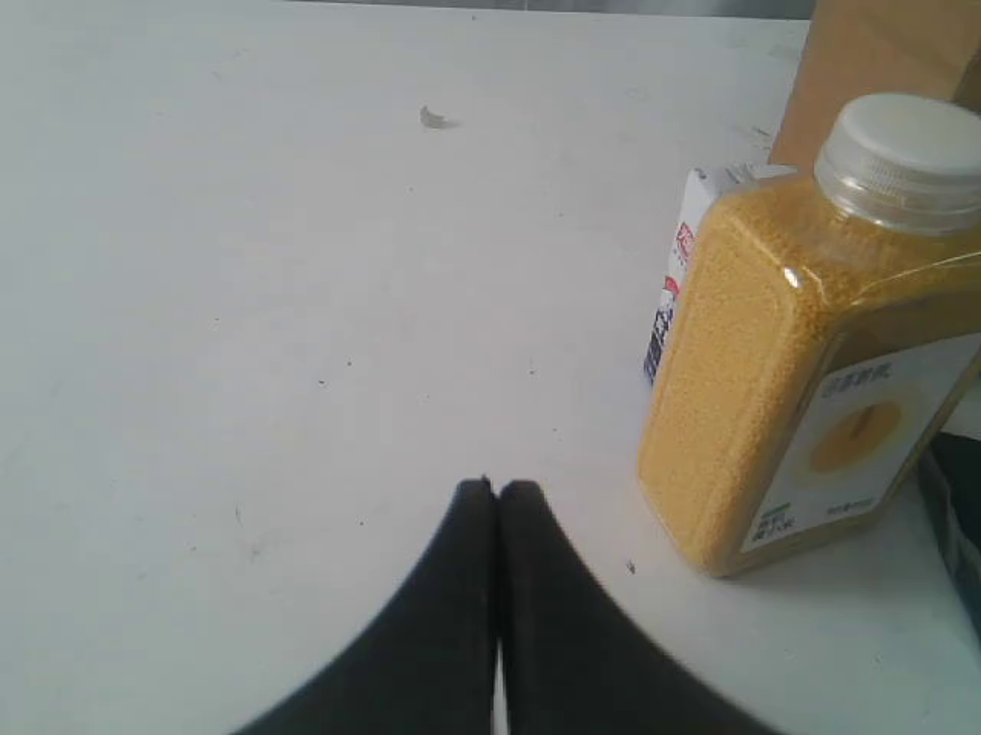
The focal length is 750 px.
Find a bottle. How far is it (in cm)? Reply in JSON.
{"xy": [822, 352], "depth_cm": 18.9}
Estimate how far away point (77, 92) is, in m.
0.514
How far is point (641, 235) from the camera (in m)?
0.420
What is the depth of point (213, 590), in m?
0.249
